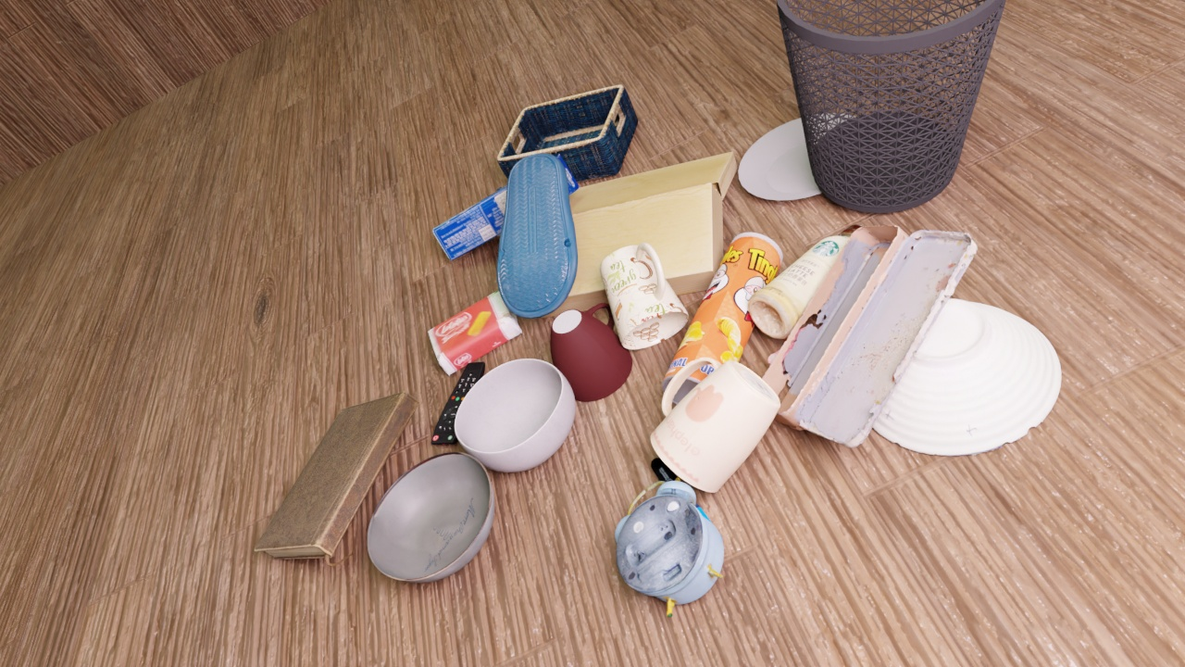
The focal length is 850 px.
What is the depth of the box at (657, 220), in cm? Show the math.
Opposite edges: (558, 310), (733, 152)
True size across the view ~ 30.6 cm
Size in the image = sqrt((733 - 558)**2 + (310 - 152)**2) = 236 px
Depth = focal length * true size / size in the image = 850 * 30.6 / 236 = 110.2 cm
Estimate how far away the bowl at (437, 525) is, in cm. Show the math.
Opposite edges: (432, 457), (432, 581)
True size across the view ~ 12.9 cm
Size in the image = 581 - 457 = 124 px
Depth = focal length * true size / size in the image = 850 * 12.9 / 124 = 88.4 cm
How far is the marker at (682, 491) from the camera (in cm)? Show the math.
Opposite edges: (650, 467), (709, 517)
True size across the view ~ 7.3 cm
Size in the image = sqrt((709 - 650)**2 + (517 - 467)**2) = 77 px
Depth = focal length * true size / size in the image = 850 * 7.3 / 77 = 80.6 cm
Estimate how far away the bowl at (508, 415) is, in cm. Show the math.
Opposite edges: (455, 415), (575, 415)
True size across the view ~ 13.2 cm
Size in the image = 575 - 455 = 120 px
Depth = focal length * true size / size in the image = 850 * 13.2 / 120 = 93.5 cm
